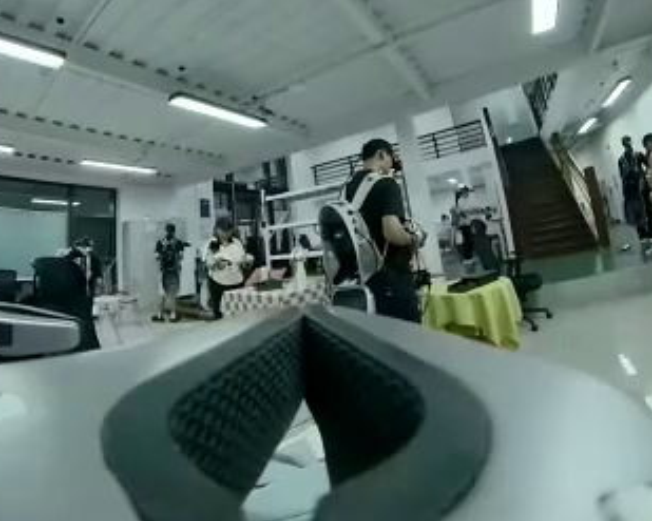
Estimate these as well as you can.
pixel (x=81, y=58) or pixel (x=226, y=85) in front	pixel (x=81, y=58)
camera range to pixel (x=279, y=72)	282cm
depth at pixel (x=142, y=1)	149cm
pixel (x=279, y=72) / pixel (x=81, y=58) distance	191cm
depth to pixel (x=83, y=43)	176cm
camera range to pixel (x=448, y=1)	190cm
pixel (x=397, y=268) depth (from camera)	165cm
